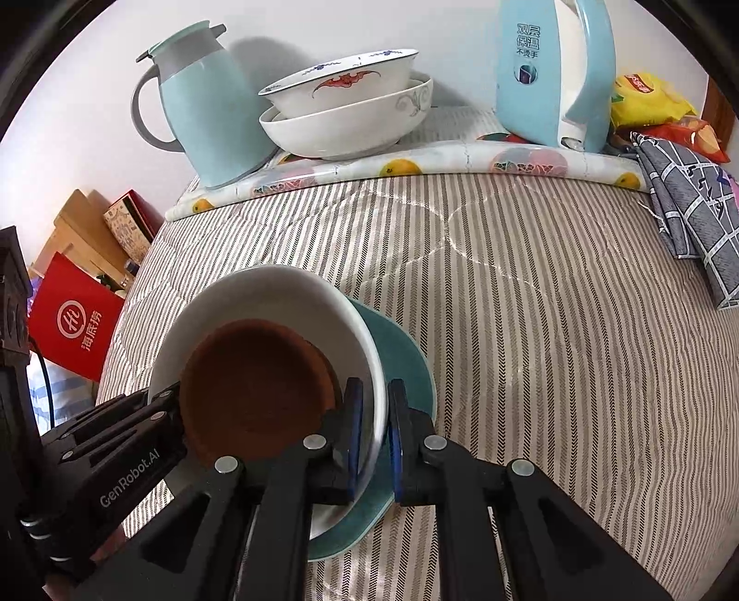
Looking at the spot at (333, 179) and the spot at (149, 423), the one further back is the spot at (333, 179).
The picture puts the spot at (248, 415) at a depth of 4 inches.
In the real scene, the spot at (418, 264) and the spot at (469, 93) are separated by 13 inches, point to point.
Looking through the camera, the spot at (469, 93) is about 12 inches away.
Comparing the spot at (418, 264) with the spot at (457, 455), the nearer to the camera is the spot at (457, 455).
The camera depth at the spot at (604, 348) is 6 inches.
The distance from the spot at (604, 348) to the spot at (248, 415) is 8 inches.
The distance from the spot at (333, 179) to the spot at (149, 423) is 10 inches.
